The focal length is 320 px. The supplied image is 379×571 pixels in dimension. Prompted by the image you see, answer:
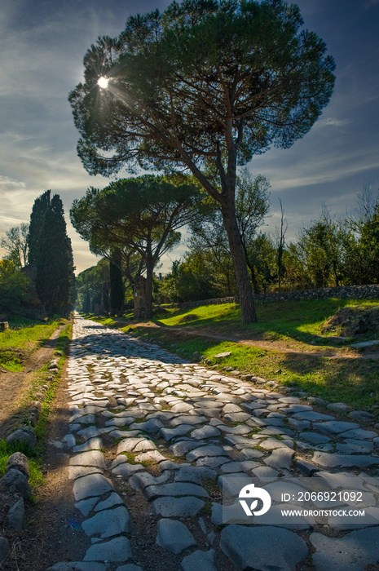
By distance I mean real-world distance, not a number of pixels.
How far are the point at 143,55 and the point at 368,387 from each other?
458 inches

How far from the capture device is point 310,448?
3293 mm

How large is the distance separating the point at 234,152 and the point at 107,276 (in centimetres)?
4415

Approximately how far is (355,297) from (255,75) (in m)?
9.41

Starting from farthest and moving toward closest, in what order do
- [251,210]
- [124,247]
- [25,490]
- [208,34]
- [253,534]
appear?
[124,247] → [251,210] → [208,34] → [25,490] → [253,534]

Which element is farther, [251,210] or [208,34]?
[251,210]

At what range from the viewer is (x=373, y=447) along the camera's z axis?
327 cm

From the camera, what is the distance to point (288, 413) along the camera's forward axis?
445 centimetres

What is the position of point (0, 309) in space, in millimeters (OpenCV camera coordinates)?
(-15529, 1975, 26438)

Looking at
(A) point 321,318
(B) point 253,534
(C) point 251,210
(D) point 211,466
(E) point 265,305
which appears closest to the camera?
(B) point 253,534

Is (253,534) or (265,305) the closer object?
(253,534)

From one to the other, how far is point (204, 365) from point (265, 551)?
21.9 ft

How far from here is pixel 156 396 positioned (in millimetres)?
5422

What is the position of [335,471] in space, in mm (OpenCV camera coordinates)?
(1263, 1612, 2787)

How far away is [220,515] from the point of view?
2277mm

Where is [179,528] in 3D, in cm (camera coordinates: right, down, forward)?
(-6, 161, 213)

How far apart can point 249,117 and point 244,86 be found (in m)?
1.94

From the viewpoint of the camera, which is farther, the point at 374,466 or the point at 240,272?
the point at 240,272

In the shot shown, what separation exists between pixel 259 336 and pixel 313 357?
3.93 m

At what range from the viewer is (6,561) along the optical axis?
180cm

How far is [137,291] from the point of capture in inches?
1166

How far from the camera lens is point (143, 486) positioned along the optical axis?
2664 mm

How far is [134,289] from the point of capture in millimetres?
30391
